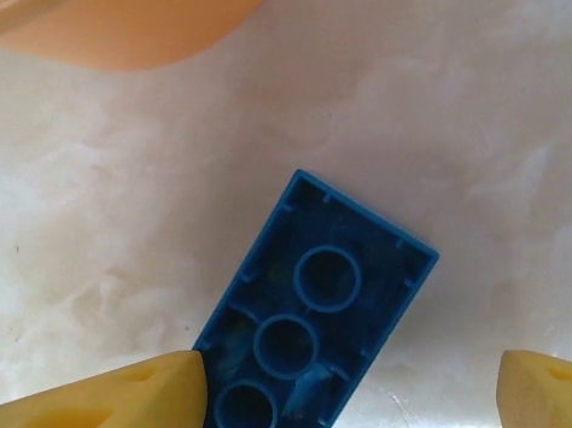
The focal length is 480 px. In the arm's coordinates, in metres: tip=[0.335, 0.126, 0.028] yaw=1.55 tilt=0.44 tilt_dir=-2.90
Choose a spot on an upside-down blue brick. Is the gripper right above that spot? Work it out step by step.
Upside-down blue brick: pixel (313, 311)
Where the gripper would land: (352, 374)
Gap right in the image ~ -0.007 m
Gap up in the image ~ 0.013 m
Image right, in the arm's axes = (cos(yaw), sin(yaw)) = (cos(1.55), sin(1.55)) = (0.021, 1.000)
Image up, in the arm's axes = (-sin(yaw), cos(yaw)) = (-1.000, 0.021)
Move = gap right * image right + gap up * image up = -0.007 * (0.021, 1.000) + 0.013 * (-1.000, 0.021) = (-0.013, -0.007) m
Goal = tip + move = (0.335, 0.126) + (-0.013, -0.007) = (0.322, 0.119) m
Length of the move = sqrt((-0.013)**2 + (-0.007)**2) = 0.015 m
Lined up (within 0.02 m)? 0.015 < 0.02, so yes
